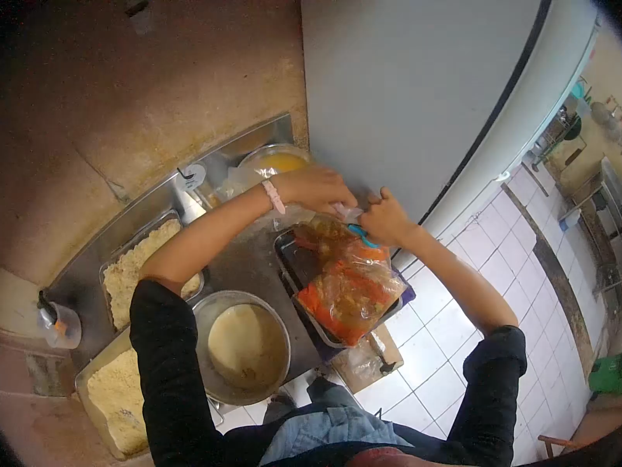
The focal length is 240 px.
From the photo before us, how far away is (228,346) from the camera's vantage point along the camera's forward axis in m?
0.498

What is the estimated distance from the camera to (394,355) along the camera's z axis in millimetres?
857

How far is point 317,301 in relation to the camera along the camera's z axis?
49.9 centimetres

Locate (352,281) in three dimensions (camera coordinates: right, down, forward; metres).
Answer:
(0.088, 0.103, 0.502)

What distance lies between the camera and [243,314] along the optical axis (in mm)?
536

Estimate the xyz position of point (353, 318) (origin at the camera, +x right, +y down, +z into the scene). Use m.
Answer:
(0.090, 0.179, 0.477)

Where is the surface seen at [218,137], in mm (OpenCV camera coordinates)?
(-244, -256, 564)

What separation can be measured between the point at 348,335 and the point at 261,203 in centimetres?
33.3

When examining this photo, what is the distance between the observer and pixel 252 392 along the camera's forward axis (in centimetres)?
40.1

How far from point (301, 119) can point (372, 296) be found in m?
0.531

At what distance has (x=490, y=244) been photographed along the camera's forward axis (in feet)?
4.805

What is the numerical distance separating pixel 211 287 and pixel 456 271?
597 mm

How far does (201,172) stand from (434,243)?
0.531 metres

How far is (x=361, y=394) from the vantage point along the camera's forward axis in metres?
1.147

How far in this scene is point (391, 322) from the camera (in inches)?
51.47

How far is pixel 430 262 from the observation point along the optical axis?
0.326 meters
